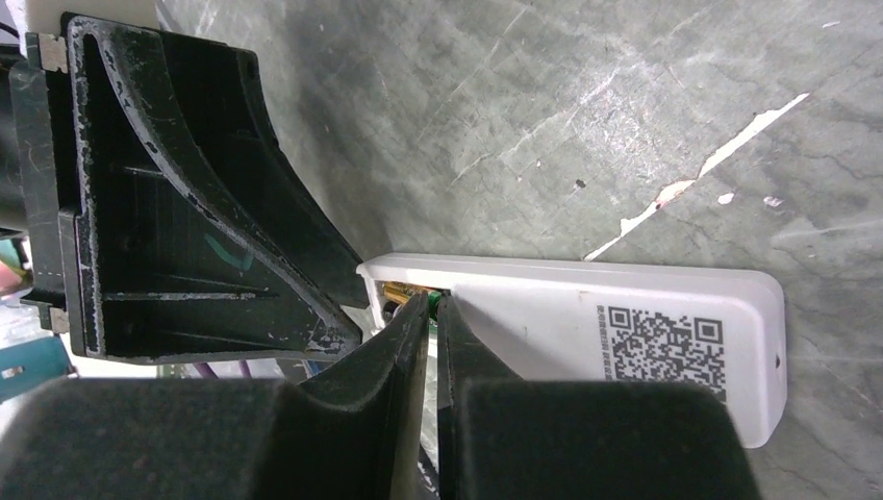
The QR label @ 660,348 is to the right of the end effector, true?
yes
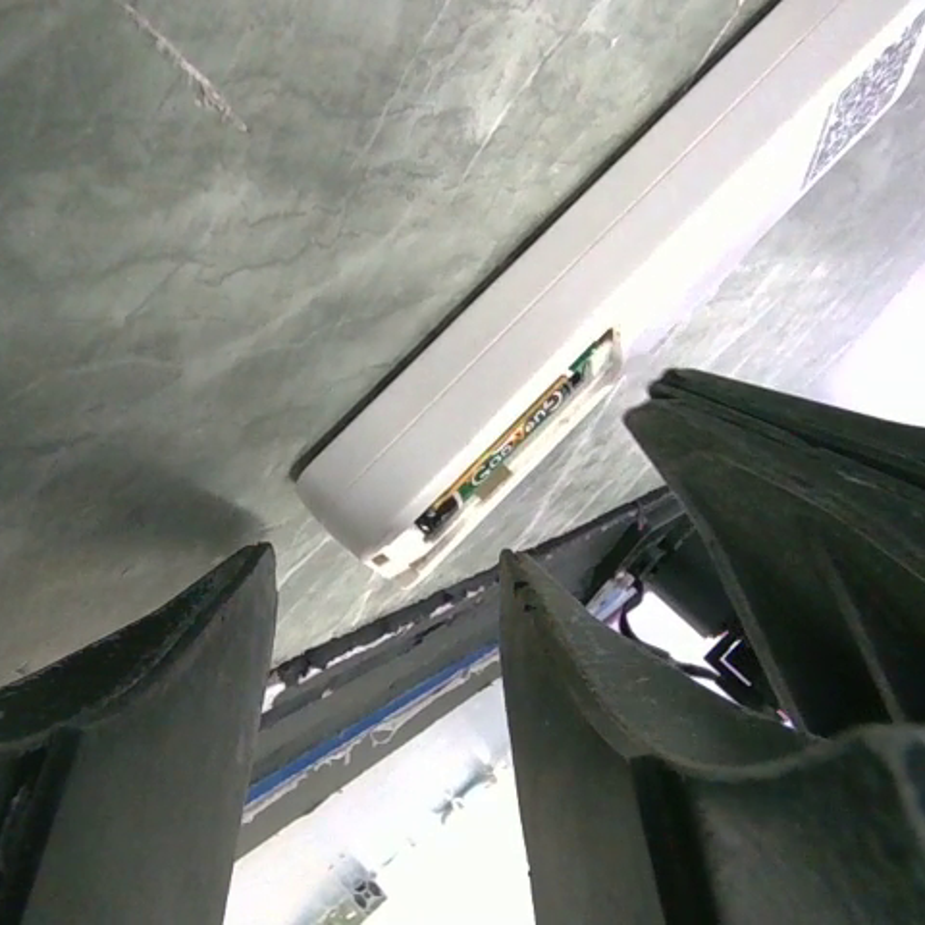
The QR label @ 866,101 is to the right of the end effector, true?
yes
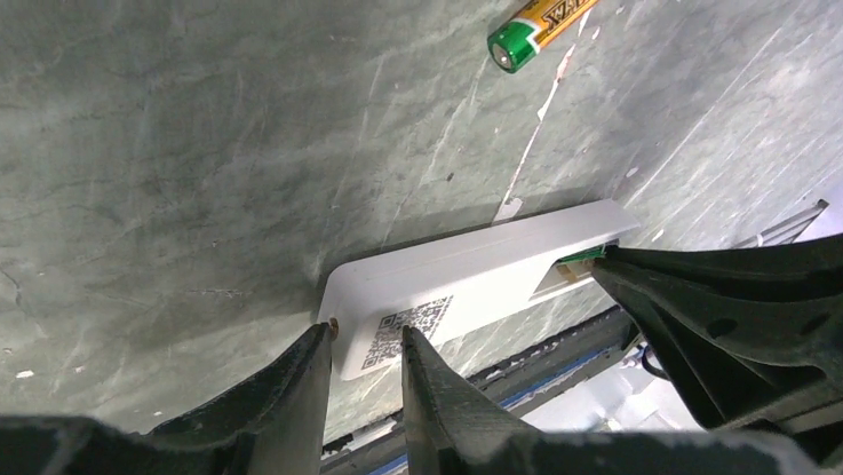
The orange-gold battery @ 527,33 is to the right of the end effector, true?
yes
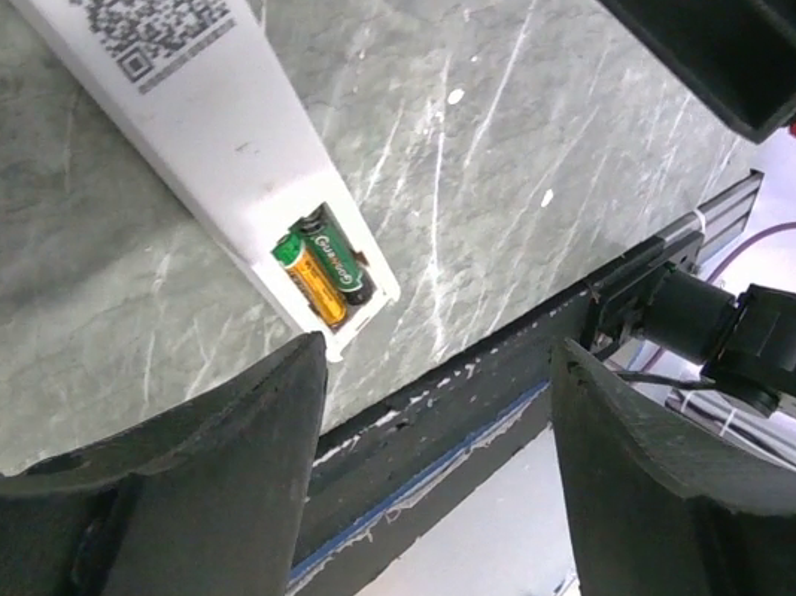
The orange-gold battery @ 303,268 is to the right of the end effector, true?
no
